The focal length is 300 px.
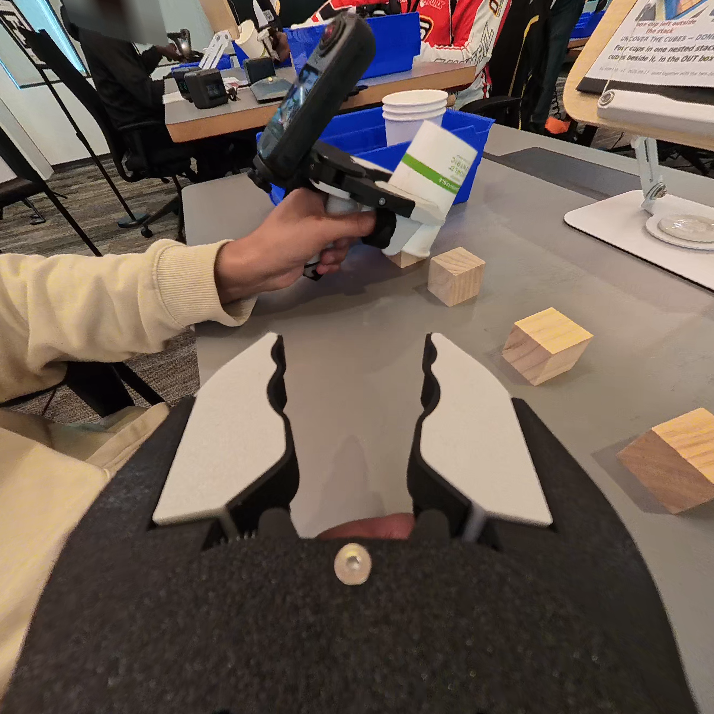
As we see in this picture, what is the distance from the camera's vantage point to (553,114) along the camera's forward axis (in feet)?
8.696

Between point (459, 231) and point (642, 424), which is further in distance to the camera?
point (459, 231)

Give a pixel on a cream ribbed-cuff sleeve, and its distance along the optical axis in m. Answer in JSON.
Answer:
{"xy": [116, 305], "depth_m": 0.279}

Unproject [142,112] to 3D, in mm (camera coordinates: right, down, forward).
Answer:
(-1147, -1304, 1600)

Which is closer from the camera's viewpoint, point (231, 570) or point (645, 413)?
point (231, 570)

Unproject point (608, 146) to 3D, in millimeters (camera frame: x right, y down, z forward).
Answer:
(1968, -1645, 2344)

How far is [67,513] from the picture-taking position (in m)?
0.220

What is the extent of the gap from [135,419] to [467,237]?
0.466 meters

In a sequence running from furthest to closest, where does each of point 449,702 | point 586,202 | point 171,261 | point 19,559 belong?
point 586,202
point 171,261
point 19,559
point 449,702

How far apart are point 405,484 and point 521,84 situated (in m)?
1.650

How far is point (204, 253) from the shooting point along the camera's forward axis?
0.901 ft

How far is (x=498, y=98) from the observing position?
111.5 centimetres

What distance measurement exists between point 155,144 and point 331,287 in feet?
6.918

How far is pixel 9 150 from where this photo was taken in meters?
0.444

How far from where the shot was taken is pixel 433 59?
3.227 feet

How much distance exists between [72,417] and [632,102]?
1.693 meters

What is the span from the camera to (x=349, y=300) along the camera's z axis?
0.337 m

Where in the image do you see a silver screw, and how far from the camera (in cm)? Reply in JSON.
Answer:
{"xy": [352, 563], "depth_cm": 5.2}

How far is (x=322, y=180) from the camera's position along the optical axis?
0.250 m
